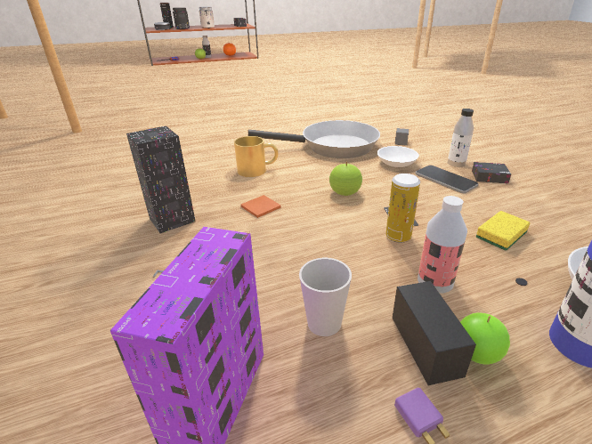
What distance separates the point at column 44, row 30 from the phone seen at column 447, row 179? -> 1247 millimeters
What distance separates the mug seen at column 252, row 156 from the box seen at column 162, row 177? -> 292 millimeters
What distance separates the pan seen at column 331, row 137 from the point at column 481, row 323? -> 879 millimeters
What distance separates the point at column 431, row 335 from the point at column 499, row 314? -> 190 millimeters
